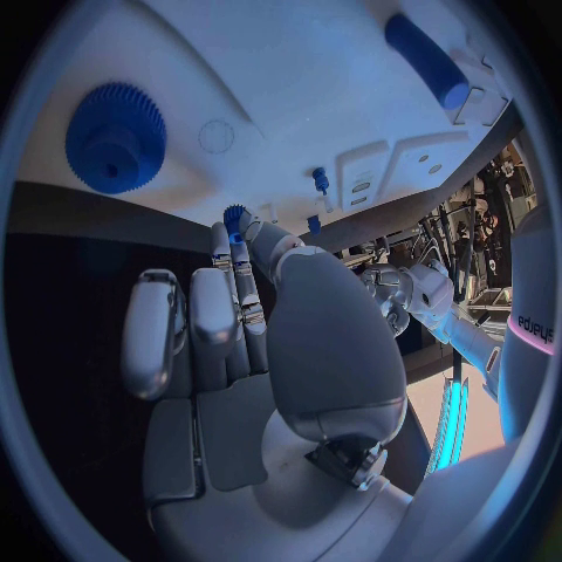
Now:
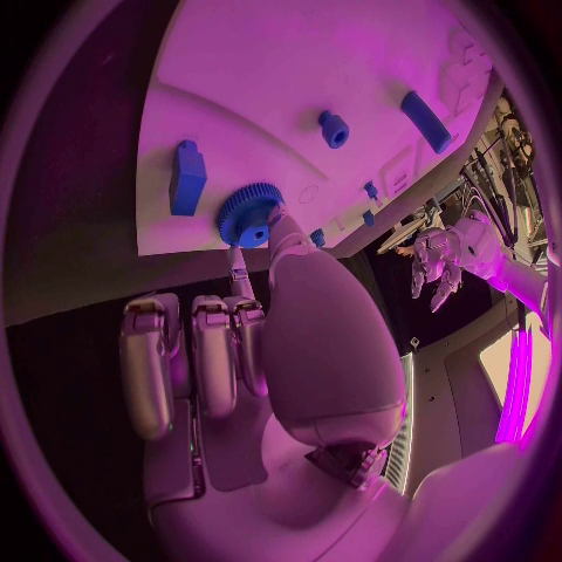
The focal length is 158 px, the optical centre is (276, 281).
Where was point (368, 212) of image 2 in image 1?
[314, 217]
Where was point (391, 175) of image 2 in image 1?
[351, 171]
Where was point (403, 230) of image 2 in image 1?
[349, 259]
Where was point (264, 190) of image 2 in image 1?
[125, 94]
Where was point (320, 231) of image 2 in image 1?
[244, 214]
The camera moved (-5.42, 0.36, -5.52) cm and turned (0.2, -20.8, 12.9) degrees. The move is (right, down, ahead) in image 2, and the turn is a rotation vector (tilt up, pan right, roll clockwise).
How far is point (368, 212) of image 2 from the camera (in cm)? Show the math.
Match in image 1: (314, 217)
Lens distortion: too large to triangulate
Depth: about 26.1 cm
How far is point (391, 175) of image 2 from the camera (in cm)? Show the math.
Match in image 1: (351, 171)
Lens distortion: too large to triangulate
Depth: about 15.7 cm
